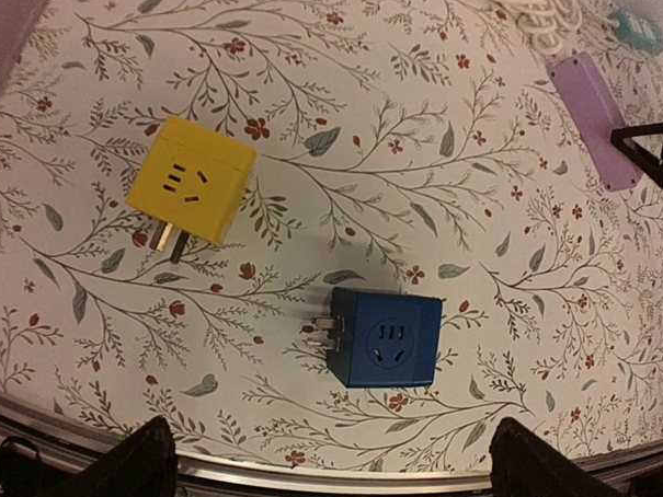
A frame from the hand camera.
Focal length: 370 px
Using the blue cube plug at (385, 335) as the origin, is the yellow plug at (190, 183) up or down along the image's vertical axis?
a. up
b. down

a

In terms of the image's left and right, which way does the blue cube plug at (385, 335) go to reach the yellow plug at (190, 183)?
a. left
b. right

a

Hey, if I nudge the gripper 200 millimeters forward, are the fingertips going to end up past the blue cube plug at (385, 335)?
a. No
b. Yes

b

